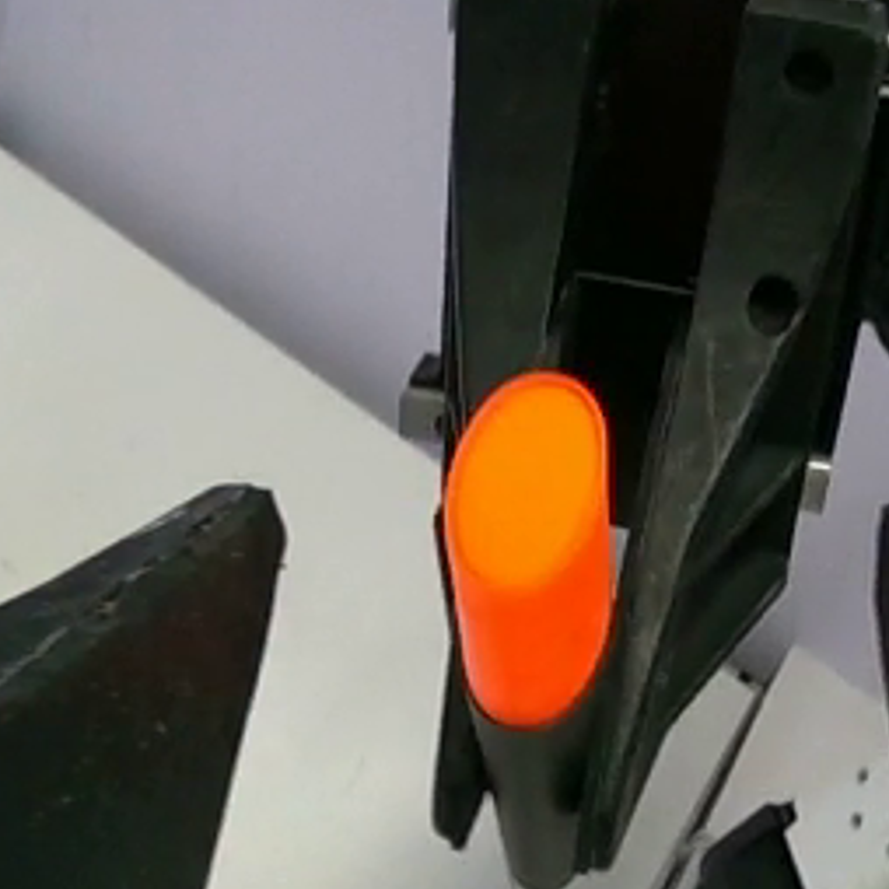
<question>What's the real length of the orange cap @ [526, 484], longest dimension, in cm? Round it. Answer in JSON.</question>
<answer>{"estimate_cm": 4}</answer>
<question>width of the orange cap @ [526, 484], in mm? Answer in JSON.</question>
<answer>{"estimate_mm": 17}</answer>
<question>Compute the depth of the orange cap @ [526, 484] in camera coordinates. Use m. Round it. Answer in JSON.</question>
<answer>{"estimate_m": 0.15}</answer>
